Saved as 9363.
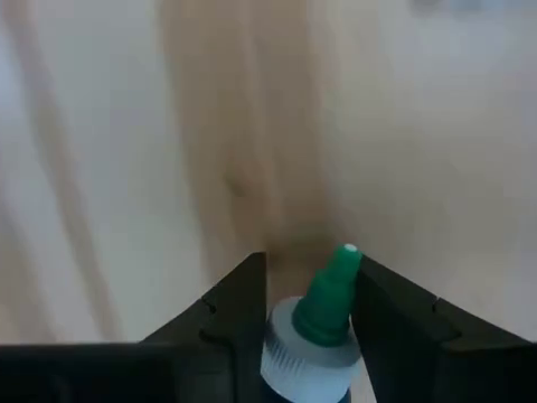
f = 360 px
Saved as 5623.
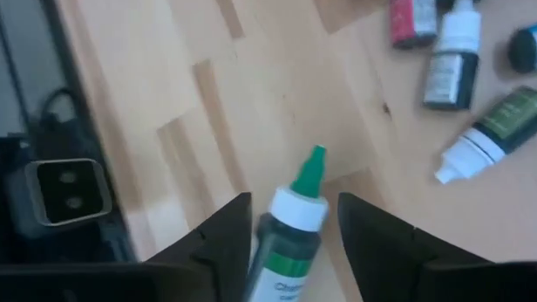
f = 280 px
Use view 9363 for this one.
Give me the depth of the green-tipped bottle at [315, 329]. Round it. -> roughly 4 inches
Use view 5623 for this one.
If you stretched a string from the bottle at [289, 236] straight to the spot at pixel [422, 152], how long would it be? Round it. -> roughly 3 inches
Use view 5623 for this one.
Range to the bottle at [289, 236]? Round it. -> roughly 5 inches
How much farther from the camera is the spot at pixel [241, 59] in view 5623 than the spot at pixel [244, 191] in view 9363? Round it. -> 3 inches
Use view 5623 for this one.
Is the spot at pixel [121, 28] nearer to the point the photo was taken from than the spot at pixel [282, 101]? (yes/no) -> no
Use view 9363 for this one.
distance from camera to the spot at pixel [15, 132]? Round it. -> roughly 4 inches
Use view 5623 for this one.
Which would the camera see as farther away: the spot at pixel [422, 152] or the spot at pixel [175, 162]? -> the spot at pixel [175, 162]
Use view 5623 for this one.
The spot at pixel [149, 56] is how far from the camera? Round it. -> roughly 8 inches
